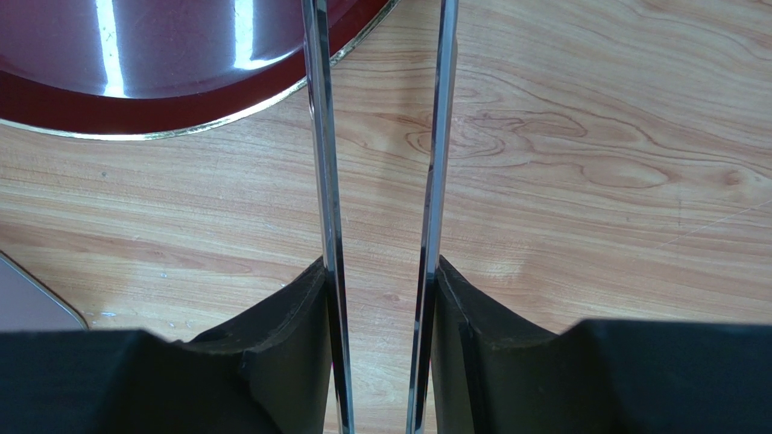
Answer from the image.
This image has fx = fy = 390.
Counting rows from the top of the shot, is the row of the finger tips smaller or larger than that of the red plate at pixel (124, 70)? larger
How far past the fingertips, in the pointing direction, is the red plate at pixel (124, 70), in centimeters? about 6.9 cm
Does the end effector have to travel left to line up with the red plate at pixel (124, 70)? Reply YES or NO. YES
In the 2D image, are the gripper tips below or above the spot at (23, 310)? above
